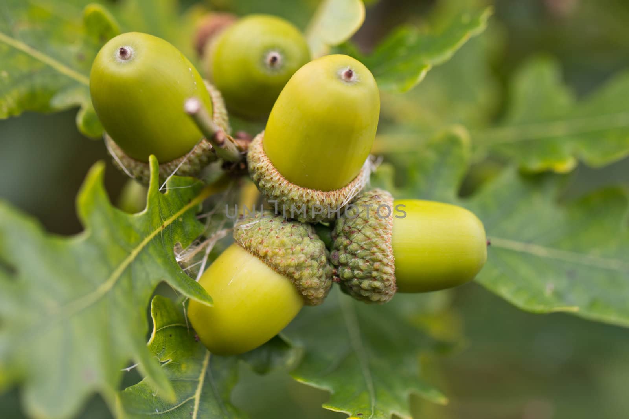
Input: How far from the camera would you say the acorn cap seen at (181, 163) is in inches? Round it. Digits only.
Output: 4
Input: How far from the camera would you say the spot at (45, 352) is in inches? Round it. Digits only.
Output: 3
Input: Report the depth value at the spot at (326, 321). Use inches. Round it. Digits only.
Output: 5
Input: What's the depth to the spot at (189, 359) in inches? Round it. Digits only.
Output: 4
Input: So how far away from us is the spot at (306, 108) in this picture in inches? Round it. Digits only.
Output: 3
